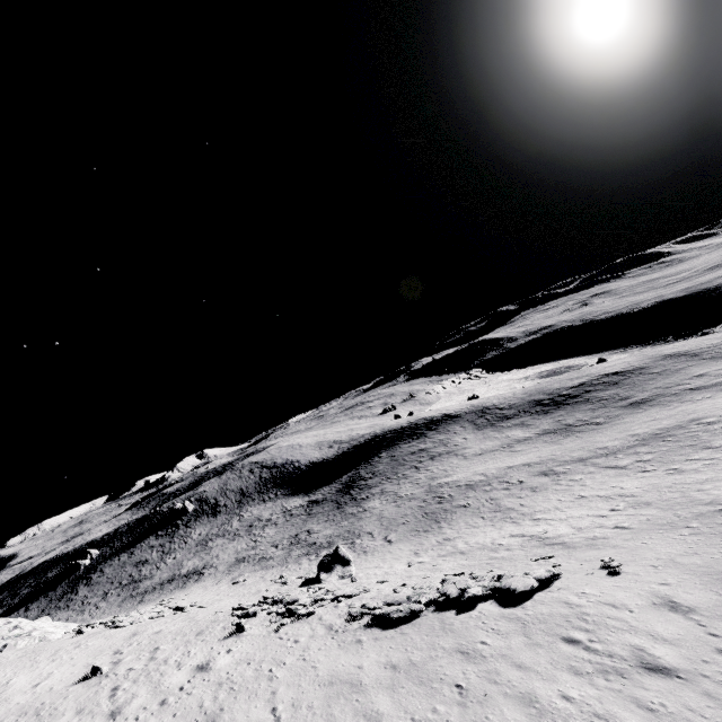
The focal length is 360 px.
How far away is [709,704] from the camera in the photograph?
8.49 m

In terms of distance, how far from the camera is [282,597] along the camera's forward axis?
2353 centimetres

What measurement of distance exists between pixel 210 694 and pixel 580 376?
78.3 metres

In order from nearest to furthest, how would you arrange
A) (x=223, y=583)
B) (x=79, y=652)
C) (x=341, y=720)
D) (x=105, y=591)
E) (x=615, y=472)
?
1. (x=341, y=720)
2. (x=79, y=652)
3. (x=615, y=472)
4. (x=223, y=583)
5. (x=105, y=591)

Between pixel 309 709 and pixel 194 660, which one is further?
pixel 194 660

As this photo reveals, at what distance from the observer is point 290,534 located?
58281mm

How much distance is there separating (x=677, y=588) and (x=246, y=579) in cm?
4100

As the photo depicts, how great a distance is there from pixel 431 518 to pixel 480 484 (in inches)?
291

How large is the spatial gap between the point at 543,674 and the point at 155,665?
17.5 m

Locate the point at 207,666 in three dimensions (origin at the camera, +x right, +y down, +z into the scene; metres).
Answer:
(-6.82, 13.51, 15.98)

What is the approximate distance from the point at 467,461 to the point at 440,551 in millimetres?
25245

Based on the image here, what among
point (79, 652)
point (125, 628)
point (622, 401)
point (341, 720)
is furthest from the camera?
point (622, 401)

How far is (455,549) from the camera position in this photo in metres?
27.4

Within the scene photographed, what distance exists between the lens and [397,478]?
57.4 meters

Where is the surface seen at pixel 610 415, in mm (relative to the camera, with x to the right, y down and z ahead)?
(33766, 7393, 48781)

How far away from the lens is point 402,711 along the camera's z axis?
10500mm

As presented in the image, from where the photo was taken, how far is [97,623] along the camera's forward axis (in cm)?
3158

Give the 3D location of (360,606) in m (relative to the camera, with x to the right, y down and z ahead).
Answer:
(-0.03, 12.81, 18.84)

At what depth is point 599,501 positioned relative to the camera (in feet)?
83.6

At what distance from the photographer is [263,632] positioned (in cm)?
1847

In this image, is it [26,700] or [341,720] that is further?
[26,700]

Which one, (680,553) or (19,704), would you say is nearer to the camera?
(680,553)

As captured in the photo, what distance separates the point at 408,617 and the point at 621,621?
8.08m
